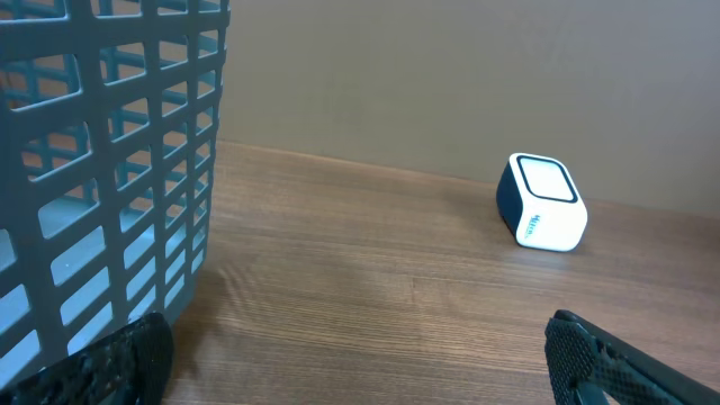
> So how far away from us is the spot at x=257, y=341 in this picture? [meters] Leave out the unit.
0.290
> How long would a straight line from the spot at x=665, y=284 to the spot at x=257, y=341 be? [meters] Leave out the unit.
0.500
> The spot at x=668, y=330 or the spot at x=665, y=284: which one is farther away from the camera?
spot at x=665, y=284
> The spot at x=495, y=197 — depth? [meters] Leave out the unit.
0.596
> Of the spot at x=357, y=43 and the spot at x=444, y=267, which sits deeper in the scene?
spot at x=357, y=43
